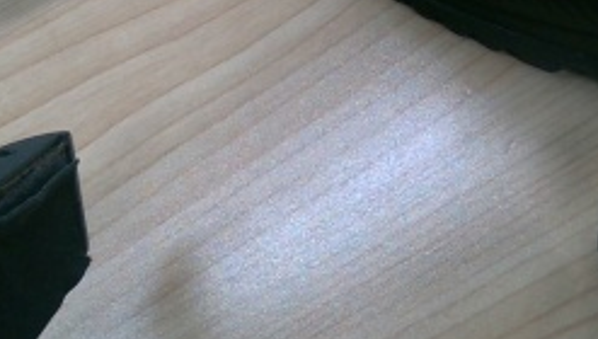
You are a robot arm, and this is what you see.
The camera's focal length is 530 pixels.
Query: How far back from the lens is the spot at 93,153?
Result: 5.1 inches
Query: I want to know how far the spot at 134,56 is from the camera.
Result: 5.5 inches
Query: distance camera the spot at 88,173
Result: 5.0 inches
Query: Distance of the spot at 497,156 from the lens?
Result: 4.6 inches
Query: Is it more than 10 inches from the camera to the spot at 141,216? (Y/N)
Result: N
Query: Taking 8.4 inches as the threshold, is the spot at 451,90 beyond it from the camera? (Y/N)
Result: N
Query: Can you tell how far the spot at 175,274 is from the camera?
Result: 4.5 inches
